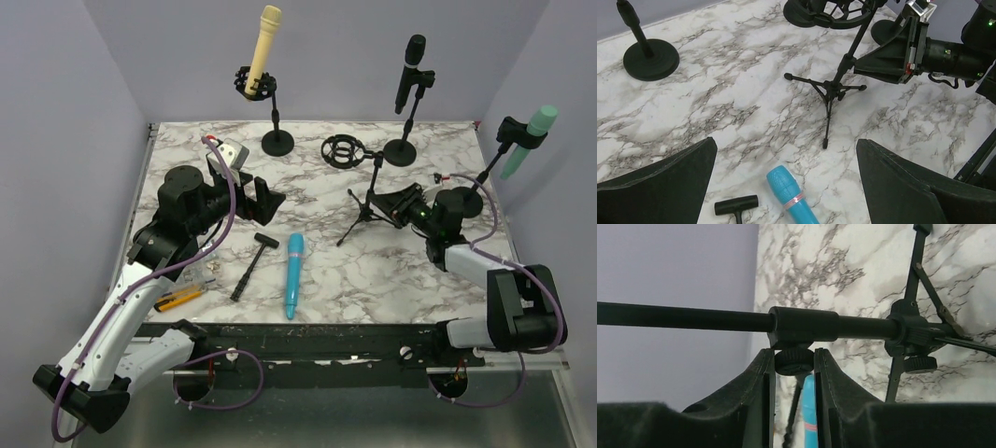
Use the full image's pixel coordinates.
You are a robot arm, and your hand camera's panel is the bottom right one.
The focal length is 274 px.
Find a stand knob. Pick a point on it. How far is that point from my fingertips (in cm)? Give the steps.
Where the fingertips would meet: pixel (797, 355), depth ≈ 14.9 cm
Stand knob: pixel (795, 360), depth ≈ 13.7 cm
Forward = object depth − fingertip depth = 13.7 − 14.9 = -1.2 cm
Right of the fingertips ≈ -0.1 cm
Down from the fingertips ≈ 0.1 cm
Distance = √(forward² + right² + down²) = √((-1.2)² + (-0.1)² + 0.1²) = 1.2 cm
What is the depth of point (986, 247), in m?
0.203
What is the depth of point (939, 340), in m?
0.181
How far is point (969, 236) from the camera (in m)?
0.215
